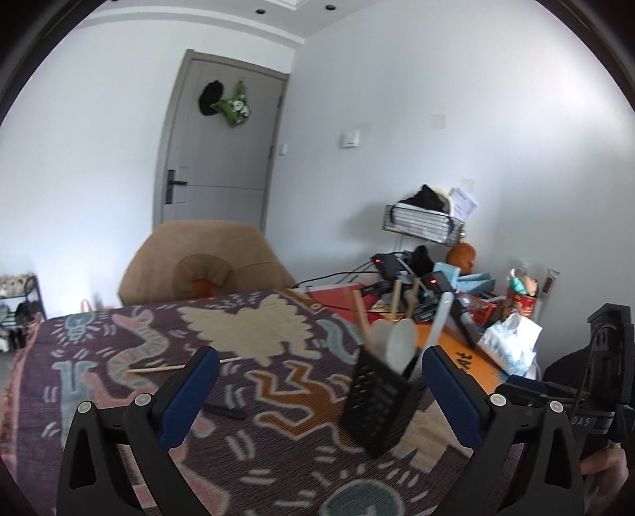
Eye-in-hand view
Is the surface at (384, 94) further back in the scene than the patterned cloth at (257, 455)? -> Yes.
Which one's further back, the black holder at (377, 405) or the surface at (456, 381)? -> The black holder at (377, 405) is further.
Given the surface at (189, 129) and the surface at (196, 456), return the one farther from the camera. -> The surface at (189, 129) is deeper.
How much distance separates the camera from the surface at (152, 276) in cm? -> The camera is 60.2 cm from the surface at (152, 276).
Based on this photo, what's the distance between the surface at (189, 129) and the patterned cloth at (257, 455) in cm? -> Looks like 173.6 cm.
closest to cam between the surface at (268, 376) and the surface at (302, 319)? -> The surface at (268, 376) sits closer.
